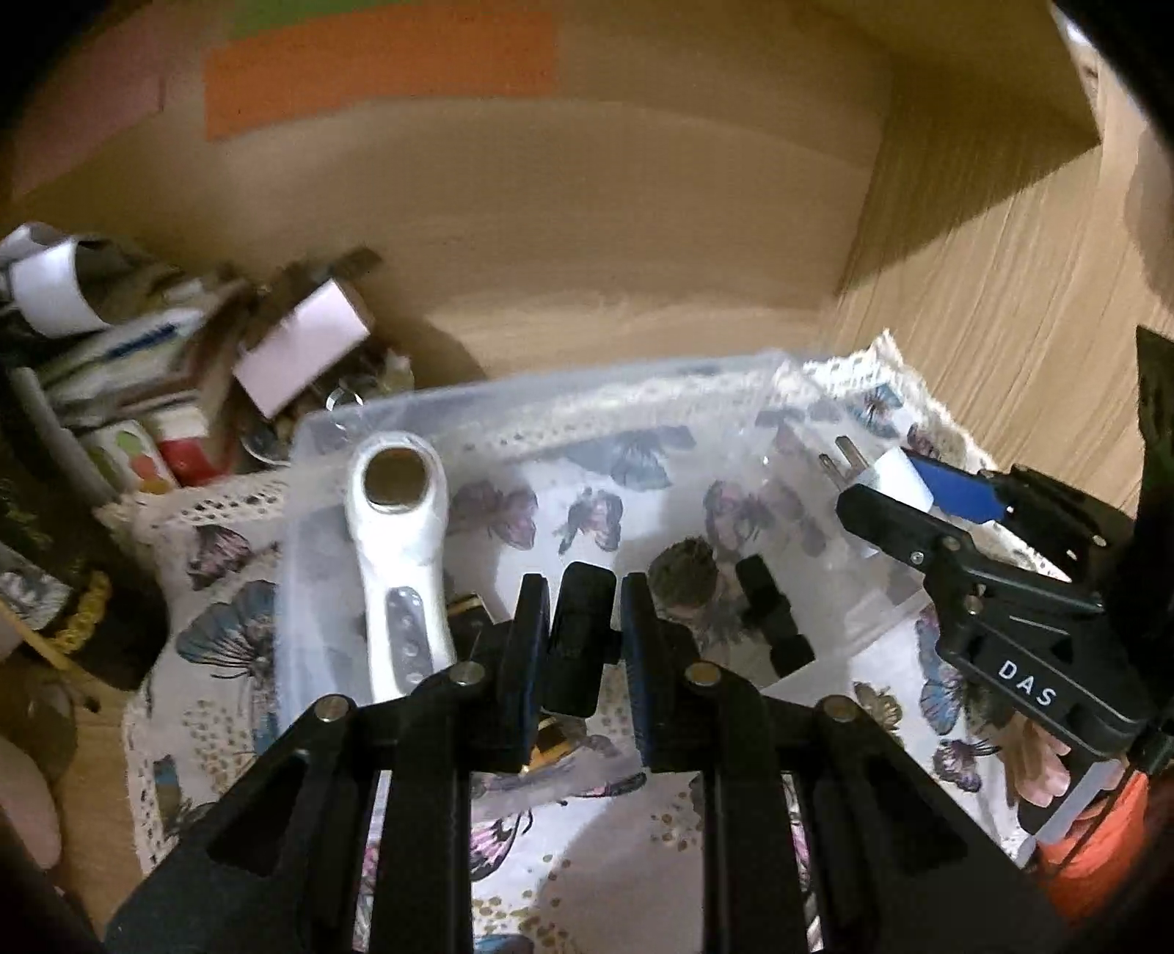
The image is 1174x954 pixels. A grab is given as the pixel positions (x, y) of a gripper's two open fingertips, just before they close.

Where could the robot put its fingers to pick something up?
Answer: [[732, 563], [794, 693]]

